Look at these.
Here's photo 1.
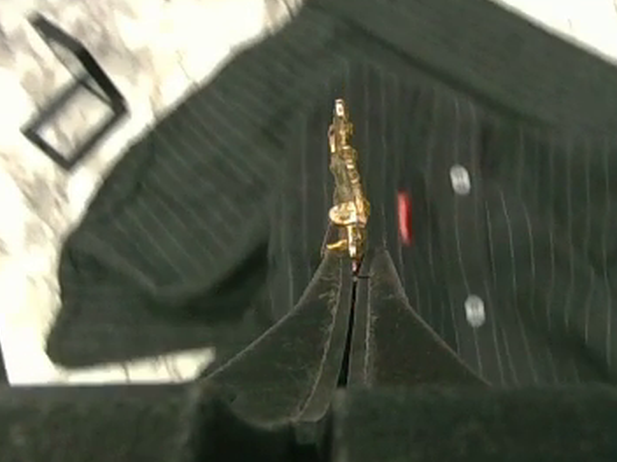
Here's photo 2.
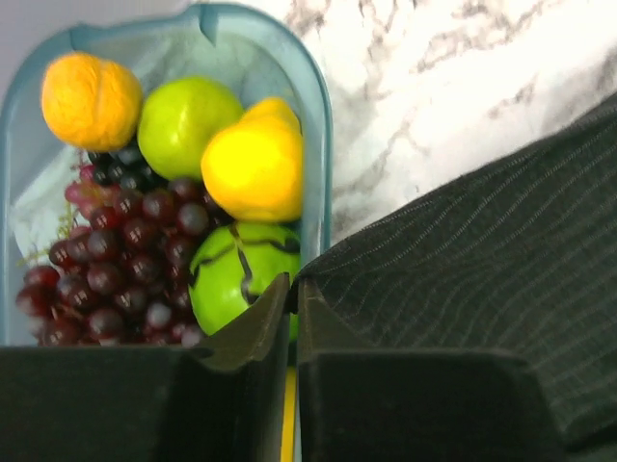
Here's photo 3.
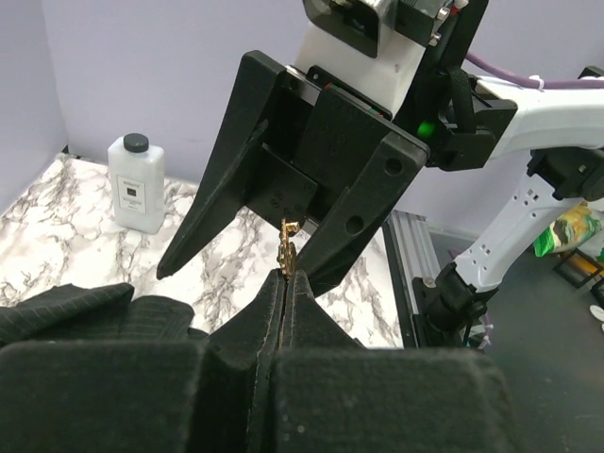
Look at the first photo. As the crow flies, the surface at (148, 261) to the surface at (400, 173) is 0.203 m.
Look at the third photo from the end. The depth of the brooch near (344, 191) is 0.148 m.
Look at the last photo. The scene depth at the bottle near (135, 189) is 0.594 m.
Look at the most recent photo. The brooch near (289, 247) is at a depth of 0.155 m.
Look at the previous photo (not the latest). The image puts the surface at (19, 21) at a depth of 0.258 m.
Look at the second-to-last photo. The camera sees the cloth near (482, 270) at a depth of 0.216 m.
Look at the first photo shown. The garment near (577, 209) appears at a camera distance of 0.415 m.
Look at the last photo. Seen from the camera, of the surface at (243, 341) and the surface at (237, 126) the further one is the surface at (237, 126).
